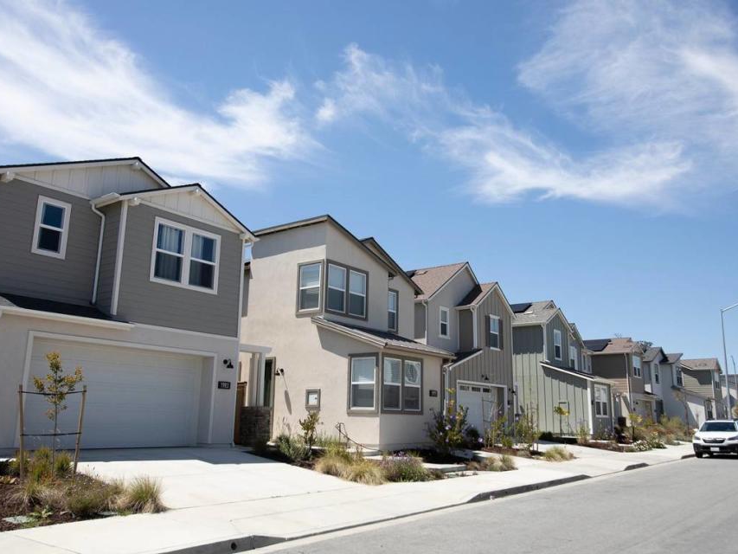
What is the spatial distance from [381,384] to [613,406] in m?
23.8

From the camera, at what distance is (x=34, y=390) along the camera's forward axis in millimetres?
14041

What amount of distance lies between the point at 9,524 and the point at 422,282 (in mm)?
22067

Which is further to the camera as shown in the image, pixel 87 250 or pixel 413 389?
pixel 413 389

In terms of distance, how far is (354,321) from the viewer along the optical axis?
2172 cm

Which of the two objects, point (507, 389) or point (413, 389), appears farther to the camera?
point (507, 389)

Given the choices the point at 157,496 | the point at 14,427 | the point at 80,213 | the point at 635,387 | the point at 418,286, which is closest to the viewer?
the point at 157,496

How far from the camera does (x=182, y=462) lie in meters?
14.1

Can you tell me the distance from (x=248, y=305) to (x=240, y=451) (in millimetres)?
7237

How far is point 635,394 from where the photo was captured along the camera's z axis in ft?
142

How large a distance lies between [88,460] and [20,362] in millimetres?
2611

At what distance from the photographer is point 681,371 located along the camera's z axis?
59489mm

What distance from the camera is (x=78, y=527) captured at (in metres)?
8.47

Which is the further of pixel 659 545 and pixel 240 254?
pixel 240 254

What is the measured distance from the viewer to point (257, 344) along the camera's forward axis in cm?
2243

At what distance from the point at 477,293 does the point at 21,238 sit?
19.7 m

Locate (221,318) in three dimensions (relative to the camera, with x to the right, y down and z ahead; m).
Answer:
(-4.25, 1.21, 18.03)

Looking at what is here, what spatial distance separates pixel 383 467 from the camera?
14.8 m

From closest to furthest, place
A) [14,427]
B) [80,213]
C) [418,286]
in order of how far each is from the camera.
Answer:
1. [14,427]
2. [80,213]
3. [418,286]

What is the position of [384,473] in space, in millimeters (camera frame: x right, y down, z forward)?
(359, 4558, 14556)

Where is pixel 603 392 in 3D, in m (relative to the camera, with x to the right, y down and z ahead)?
(12.91, 6.36, 34.69)

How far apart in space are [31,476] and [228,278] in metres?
9.13

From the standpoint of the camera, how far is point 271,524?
9.41 meters
